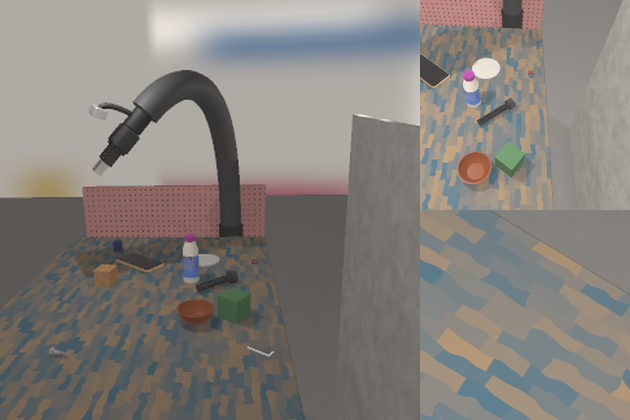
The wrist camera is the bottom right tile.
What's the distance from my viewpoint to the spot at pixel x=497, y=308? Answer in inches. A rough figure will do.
19 inches
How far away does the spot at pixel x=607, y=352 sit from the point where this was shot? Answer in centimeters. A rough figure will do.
47 centimeters
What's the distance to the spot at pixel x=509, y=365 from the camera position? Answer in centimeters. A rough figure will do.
47 centimeters
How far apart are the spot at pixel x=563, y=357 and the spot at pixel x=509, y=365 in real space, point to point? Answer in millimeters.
47 millimeters
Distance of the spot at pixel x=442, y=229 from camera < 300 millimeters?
no
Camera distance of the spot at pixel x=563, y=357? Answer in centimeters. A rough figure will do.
47 centimeters
